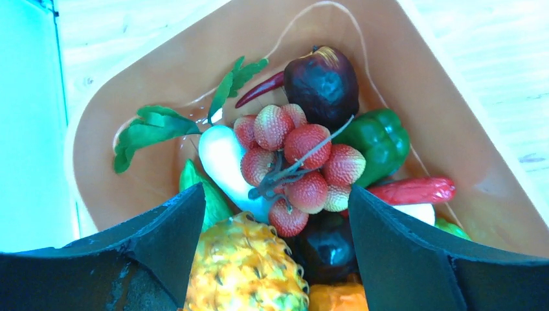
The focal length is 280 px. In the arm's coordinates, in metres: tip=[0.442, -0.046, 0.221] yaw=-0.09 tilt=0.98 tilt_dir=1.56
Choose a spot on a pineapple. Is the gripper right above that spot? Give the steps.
Pineapple: at (243, 273)
Where the gripper would land: (289, 187)
Gap right in the picture ≈ -0.029 m
Gap up in the picture ≈ -0.060 m
Picture right, in the arm's axes = (cos(yaw), sin(yaw)) = (cos(-0.09), sin(-0.09)) = (0.996, -0.090)
Picture up, in the arm's axes = (-sin(yaw), cos(yaw)) = (0.090, 0.996)
Move = gap right · picture right + gap up · picture up = -0.029 · (0.996, -0.090) + (-0.060) · (0.090, 0.996) = (-0.034, -0.057) m
New position = tip + move = (0.442, -0.046) + (-0.034, -0.057) = (0.408, -0.103) m
Distance to move = √((-0.034)² + (-0.057)²) = 0.066 m
Lined up (within 0.02 m)? 0.066 ≥ 0.02, so no
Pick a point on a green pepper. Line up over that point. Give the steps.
Green pepper: at (379, 143)
Where the gripper would land: (289, 187)
Gap right in the picture ≈ 0.077 m
Gap up in the picture ≈ 0.038 m
Picture right, in the arm's axes = (cos(yaw), sin(yaw)) = (cos(-0.09), sin(-0.09)) = (0.996, -0.090)
Picture up, in the arm's axes = (-sin(yaw), cos(yaw)) = (0.090, 0.996)
Move = gap right · picture right + gap up · picture up = 0.077 · (0.996, -0.090) + 0.038 · (0.090, 0.996) = (0.080, 0.031) m
New position = tip + move = (0.442, -0.046) + (0.080, 0.031) = (0.522, -0.015) m
Distance to move = √(0.080² + 0.031²) = 0.086 m
Lined up already (within 0.02 m)? 0.086 ≥ 0.02, so no
